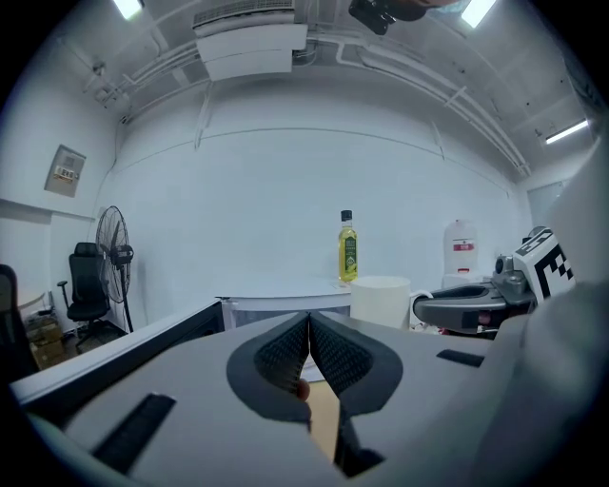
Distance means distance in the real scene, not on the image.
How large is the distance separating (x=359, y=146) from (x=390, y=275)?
1111 mm

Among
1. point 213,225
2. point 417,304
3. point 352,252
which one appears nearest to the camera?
point 417,304

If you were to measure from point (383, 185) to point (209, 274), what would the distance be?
1545 mm

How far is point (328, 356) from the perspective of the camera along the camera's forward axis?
0.08m

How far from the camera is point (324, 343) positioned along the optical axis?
0.278ft

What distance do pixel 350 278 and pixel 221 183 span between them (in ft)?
3.75

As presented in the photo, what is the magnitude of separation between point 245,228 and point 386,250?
1.06 m

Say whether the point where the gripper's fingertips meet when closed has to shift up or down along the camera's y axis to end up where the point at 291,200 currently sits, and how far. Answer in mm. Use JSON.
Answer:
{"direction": "up", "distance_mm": 358}

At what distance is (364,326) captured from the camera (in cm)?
8.1

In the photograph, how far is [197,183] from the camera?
3.209ft

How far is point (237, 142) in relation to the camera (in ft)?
3.35

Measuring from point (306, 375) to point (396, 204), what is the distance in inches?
49.08

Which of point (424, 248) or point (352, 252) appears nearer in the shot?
point (352, 252)

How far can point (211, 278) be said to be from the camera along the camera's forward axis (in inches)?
37.27

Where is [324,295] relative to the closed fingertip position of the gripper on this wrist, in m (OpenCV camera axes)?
(0.030, 0.055, 0.172)

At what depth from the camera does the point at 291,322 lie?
91 millimetres

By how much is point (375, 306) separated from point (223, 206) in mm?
1140

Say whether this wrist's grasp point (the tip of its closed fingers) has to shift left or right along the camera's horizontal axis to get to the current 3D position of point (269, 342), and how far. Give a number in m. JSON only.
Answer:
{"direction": "left", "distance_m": 0.027}

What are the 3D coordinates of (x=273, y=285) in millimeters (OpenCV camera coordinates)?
(-79, 107, 340)

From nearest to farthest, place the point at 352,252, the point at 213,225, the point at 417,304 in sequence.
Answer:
the point at 417,304 → the point at 352,252 → the point at 213,225

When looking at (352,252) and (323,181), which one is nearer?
(352,252)

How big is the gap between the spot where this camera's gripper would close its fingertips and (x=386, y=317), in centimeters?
9.7

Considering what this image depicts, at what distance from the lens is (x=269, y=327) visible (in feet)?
0.27

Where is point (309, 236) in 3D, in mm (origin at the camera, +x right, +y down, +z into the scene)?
(29, -42, 998)

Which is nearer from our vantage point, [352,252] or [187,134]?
[352,252]

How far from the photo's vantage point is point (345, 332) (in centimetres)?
7.5

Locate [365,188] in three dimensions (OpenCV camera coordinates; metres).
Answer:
(0.475, -0.423, 1.045)
